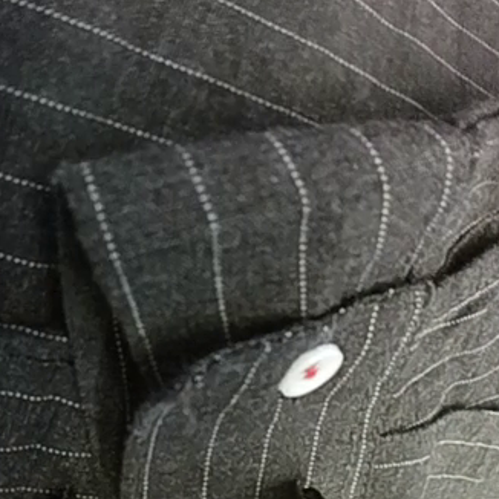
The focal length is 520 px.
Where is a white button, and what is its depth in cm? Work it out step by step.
Pixel: (320, 363)
Edge pixels: (280, 391), (340, 351)
Apparent size = √((340 - 280)² + (391 - 351)²) = 72 px
Actual size ≈ 1.2 cm
Depth = focal length · actual size / apparent size = 520 · 1.2 / 72 = 8.7 cm
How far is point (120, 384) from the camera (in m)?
0.082
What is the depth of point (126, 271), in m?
0.068
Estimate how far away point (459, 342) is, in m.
0.104
